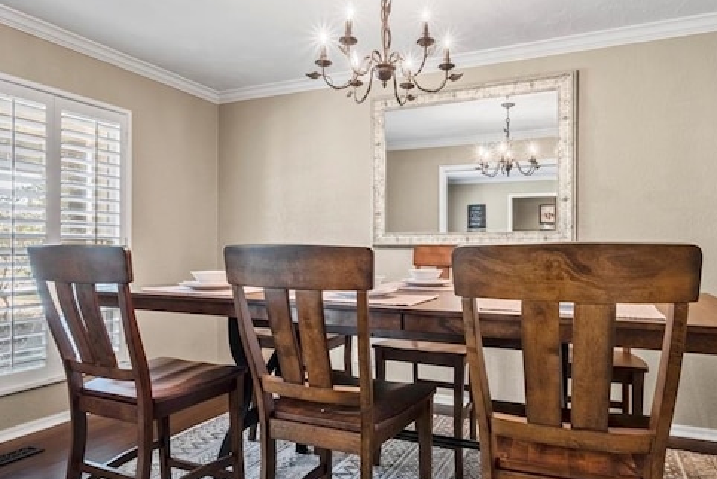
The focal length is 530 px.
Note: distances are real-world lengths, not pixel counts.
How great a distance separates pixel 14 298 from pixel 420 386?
2.34 meters

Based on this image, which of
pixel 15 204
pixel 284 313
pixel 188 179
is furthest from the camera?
pixel 188 179

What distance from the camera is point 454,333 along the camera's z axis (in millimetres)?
1587

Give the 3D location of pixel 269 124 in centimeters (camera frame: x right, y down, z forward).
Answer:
(-70, -91, 420)

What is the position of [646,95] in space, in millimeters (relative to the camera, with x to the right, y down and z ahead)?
(1676, -834, 3048)

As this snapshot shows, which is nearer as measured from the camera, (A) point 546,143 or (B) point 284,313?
(B) point 284,313

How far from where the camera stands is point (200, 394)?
6.08 ft

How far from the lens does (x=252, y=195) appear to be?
14.1ft

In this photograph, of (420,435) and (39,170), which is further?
(39,170)

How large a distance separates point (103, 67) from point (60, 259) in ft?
7.49

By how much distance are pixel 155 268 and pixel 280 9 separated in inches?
79.4

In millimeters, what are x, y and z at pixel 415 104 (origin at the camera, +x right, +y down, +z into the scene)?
(396, -926, 3641)

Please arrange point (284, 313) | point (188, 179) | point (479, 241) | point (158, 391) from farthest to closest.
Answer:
point (188, 179) > point (479, 241) > point (158, 391) > point (284, 313)

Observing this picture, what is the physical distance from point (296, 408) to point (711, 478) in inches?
80.1

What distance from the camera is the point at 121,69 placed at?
3596 millimetres

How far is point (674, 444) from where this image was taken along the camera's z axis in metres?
2.81

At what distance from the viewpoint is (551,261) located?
1063mm

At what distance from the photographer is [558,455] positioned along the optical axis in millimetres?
1261

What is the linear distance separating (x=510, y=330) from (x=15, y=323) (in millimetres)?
2698

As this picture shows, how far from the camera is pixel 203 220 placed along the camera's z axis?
427 centimetres

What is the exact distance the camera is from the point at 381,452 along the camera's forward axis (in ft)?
8.61

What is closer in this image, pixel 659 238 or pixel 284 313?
pixel 284 313

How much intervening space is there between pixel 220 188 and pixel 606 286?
12.4 feet
